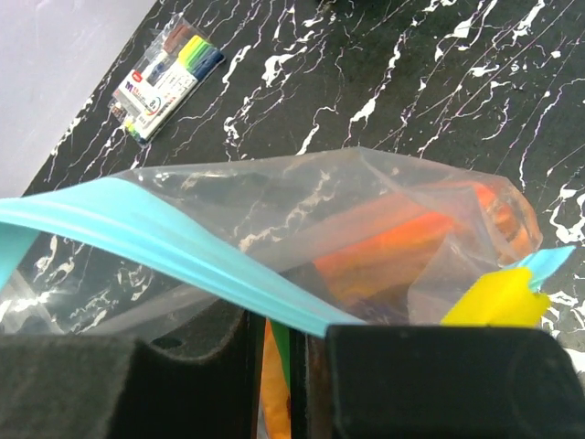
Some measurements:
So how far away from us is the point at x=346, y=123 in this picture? 366 mm
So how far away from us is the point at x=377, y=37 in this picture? 382 mm
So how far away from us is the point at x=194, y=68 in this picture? 459 mm
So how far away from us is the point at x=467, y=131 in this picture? 316 mm
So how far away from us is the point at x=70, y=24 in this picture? 523 mm
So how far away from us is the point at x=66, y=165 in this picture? 524 mm
